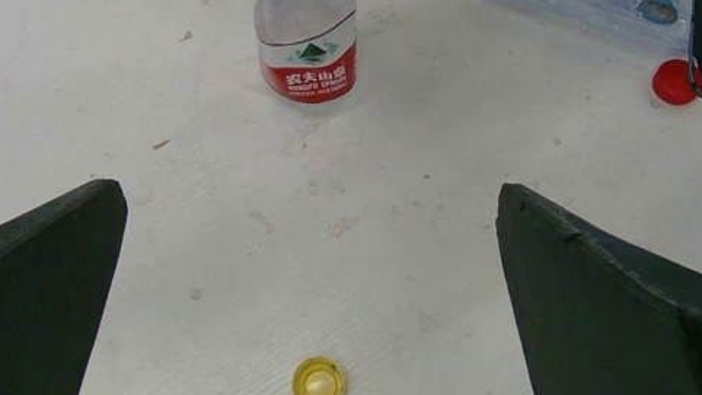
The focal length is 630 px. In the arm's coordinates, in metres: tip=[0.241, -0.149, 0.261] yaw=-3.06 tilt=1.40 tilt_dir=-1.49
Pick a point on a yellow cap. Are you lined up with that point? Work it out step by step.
Yellow cap: pixel (318, 385)
Spot straight below the gripper: (331, 363)
Offset right in the image: about -0.008 m
Offset up in the image: about -0.011 m
Image right, in the arm's axes = (cos(yaw), sin(yaw)) = (cos(-3.06), sin(-3.06)) = (-0.997, -0.082)
Image up, in the arm's axes = (-sin(yaw), cos(yaw)) = (0.082, -0.997)
Move = offset right * image right + offset up * image up = -0.008 * (-0.997, -0.082) + (-0.011) * (0.082, -0.997) = (0.007, 0.012) m
Target = tip + move = (0.241, -0.149) + (0.007, 0.012) = (0.248, -0.137) m
Length of the move = sqrt(0.007^2 + 0.012^2) = 0.014 m
Lined up (within 0.02 m)? 0.014 < 0.02, so yes
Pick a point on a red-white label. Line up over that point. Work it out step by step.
Red-white label: pixel (305, 67)
Spot straight below the gripper: (331, 363)
Offset right in the image: about -0.016 m
Offset up in the image: about 0.169 m
Image right, in the arm's axes = (cos(yaw), sin(yaw)) = (cos(-3.06), sin(-3.06)) = (-0.997, -0.082)
Image up, in the arm's axes = (-sin(yaw), cos(yaw)) = (0.082, -0.997)
Move = offset right * image right + offset up * image up = -0.016 * (-0.997, -0.082) + 0.169 * (0.082, -0.997) = (0.030, -0.167) m
Target = tip + move = (0.241, -0.149) + (0.030, -0.167) = (0.271, -0.316) m
Length of the move = sqrt(0.030^2 + (-0.167)^2) = 0.170 m
Lined up already (within 0.02 m)? 0.170 >= 0.02, so no
